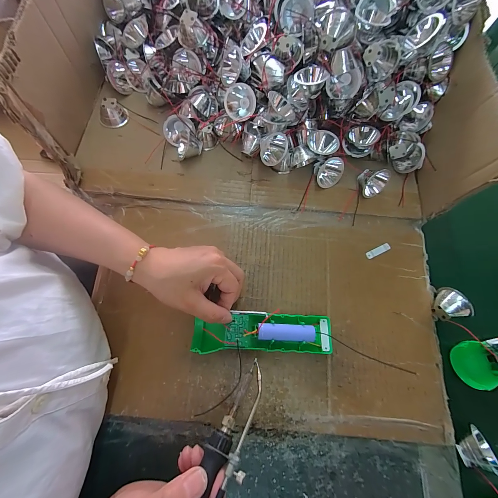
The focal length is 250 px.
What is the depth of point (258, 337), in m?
0.28
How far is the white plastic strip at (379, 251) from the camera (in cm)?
33.6
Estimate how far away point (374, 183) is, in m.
0.33
